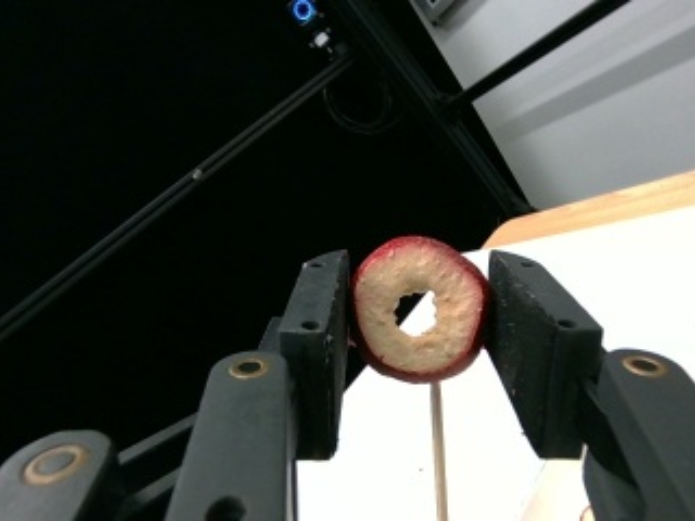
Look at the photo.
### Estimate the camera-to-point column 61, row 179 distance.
1142 millimeters

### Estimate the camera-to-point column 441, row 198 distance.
1588 millimeters

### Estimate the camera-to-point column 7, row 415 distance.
1062 millimeters

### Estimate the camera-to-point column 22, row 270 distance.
1094 millimeters

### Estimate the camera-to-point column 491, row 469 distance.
310 millimeters

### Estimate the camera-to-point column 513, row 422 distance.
330 millimeters

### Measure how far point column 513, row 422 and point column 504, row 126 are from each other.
1551 millimeters

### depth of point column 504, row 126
1683 millimeters

